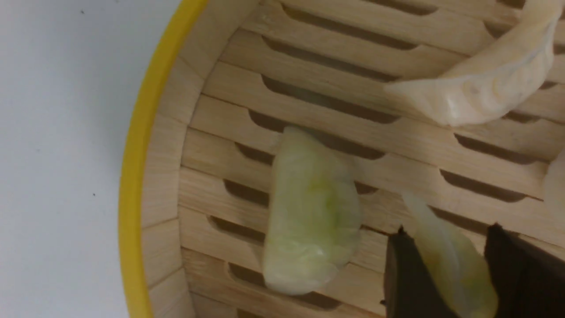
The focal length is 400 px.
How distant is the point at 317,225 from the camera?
0.12m

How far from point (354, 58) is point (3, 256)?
0.17 meters

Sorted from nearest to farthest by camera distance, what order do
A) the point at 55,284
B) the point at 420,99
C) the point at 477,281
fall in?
the point at 477,281, the point at 420,99, the point at 55,284

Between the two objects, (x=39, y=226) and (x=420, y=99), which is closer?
(x=420, y=99)

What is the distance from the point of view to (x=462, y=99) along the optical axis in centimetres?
12.7

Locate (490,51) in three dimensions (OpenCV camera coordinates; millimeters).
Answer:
(65, -37, 130)

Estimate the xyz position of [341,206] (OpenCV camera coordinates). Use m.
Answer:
(0.017, 0.013, 0.130)

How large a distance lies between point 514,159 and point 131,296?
130mm

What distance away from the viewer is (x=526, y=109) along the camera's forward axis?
5.52 inches

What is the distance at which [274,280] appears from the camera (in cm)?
13.0

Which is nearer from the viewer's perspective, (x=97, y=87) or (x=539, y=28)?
(x=539, y=28)

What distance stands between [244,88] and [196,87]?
0.02 metres

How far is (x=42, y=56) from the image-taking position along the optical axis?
0.18 m

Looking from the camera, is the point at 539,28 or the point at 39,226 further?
the point at 39,226

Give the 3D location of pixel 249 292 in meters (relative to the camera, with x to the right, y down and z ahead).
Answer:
(-0.015, 0.044, 0.141)

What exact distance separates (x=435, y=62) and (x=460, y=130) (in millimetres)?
25

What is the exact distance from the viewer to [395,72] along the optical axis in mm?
142

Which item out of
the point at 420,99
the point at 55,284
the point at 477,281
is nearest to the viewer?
the point at 477,281

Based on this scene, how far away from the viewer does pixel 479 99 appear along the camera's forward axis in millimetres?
127

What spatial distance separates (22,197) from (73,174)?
26 mm

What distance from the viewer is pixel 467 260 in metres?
0.12

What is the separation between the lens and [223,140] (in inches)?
5.71

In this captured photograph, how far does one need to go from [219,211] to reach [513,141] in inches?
4.17
